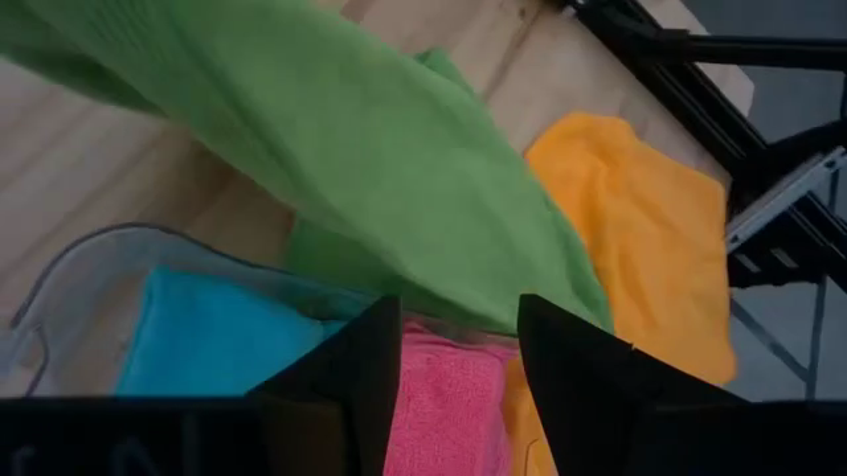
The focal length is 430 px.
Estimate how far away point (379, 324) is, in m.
0.084
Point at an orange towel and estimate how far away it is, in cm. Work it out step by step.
Location: (639, 204)
Opposite edges: (595, 116), (729, 379)
Apparent size = √((729 − 595)² + (379 − 116)²) = 295 px
Physical size ≈ 30.9 cm
Distance from the camera = focal length × physical size / apparent size = 430 × 30.9 / 295 = 45.0 cm
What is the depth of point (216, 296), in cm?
21.6
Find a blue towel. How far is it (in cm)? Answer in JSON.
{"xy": [221, 336], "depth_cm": 21.6}
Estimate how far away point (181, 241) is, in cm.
26.3
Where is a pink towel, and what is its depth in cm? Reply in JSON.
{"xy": [447, 440], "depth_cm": 23.5}
